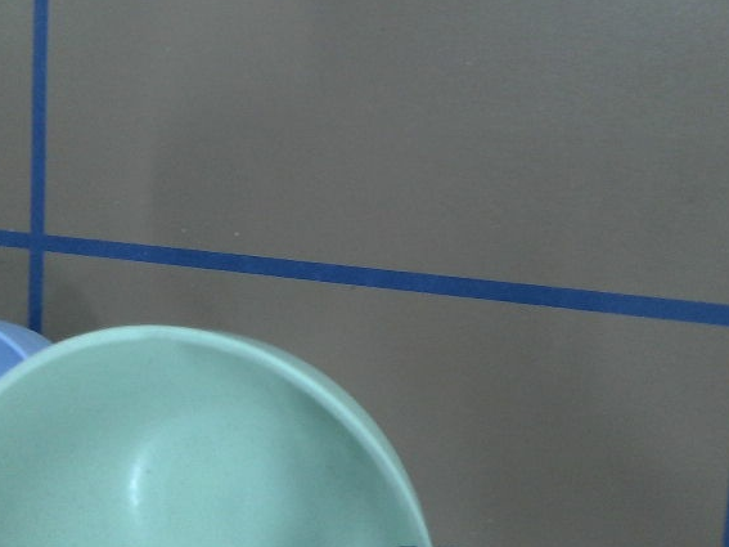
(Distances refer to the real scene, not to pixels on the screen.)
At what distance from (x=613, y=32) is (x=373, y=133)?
0.12 m

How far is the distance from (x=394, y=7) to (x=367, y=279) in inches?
5.57

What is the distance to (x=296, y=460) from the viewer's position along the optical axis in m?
0.19

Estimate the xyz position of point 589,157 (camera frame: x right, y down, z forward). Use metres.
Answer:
(0.109, -0.056, 0.283)

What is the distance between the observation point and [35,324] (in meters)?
0.37

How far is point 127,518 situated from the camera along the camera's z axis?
19.3cm

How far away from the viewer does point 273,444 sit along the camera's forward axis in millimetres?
194

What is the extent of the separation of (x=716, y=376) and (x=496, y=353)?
0.334ft

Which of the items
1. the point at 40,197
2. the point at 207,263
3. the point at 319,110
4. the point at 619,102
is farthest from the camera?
the point at 40,197

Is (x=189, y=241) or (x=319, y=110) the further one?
(x=189, y=241)

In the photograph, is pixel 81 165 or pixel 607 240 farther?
pixel 81 165

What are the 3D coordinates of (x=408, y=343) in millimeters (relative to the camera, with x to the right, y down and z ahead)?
(23, 36, 312)

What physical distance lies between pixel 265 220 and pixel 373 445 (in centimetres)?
18.8

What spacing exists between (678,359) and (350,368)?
16.2 centimetres

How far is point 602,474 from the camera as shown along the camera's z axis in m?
0.29

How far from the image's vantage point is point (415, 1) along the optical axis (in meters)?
0.30

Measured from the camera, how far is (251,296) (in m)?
0.33

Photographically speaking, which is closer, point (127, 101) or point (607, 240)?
point (607, 240)

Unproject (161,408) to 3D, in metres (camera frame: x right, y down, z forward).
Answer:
(-0.064, 0.043, 0.191)

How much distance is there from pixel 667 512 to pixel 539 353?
9.7 centimetres

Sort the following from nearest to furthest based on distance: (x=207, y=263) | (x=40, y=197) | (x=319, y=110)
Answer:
(x=319, y=110) < (x=207, y=263) < (x=40, y=197)

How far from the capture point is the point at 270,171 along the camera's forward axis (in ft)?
1.06

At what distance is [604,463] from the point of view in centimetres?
29.2
